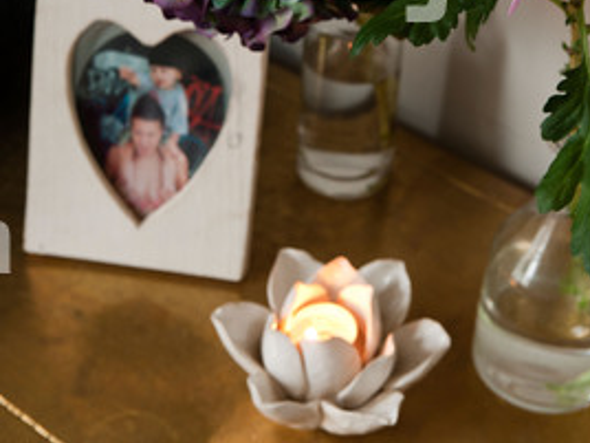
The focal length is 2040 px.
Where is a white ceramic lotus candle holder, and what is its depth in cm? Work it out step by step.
Location: (331, 342)
Edge pixels: (219, 333), (445, 351)
Span in the image = sqrt((445 - 219)^2 + (351 - 333)^2) = 227 px
Physical span ≈ 10.5 cm
Depth = focal length * physical span / span in the image = 2040 * 10.5 / 227 = 94.4 cm
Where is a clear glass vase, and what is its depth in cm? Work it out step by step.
Location: (547, 316)
Edge pixels: (533, 199), (555, 411)
Span in the image = sqrt((555 - 533)^2 + (411 - 199)^2) = 213 px
Physical span ≈ 9.9 cm
Depth = focal length * physical span / span in the image = 2040 * 9.9 / 213 = 94.8 cm
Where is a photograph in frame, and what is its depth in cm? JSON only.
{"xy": [139, 133], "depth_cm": 102.1}
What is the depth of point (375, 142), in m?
1.08
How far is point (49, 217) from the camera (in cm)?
102.6
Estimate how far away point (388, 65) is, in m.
1.07
